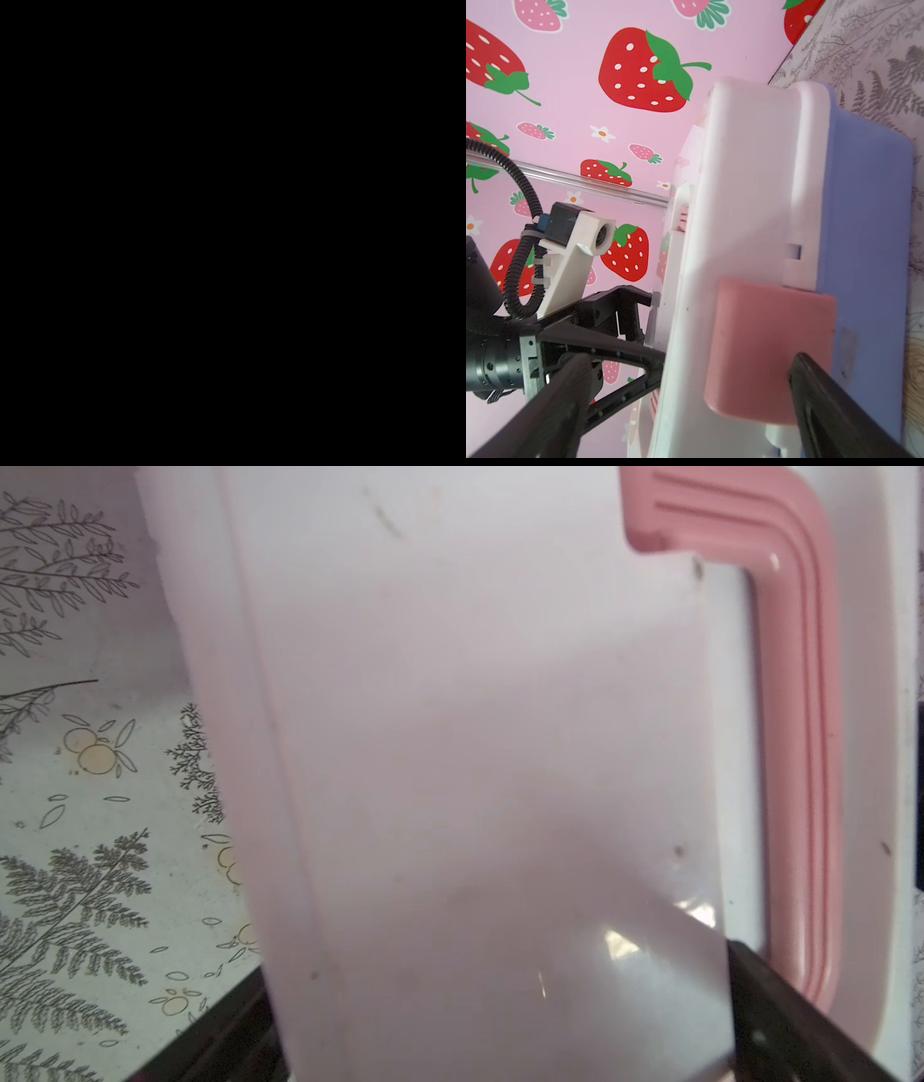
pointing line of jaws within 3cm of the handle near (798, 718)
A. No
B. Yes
A. No
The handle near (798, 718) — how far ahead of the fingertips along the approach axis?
1.9cm
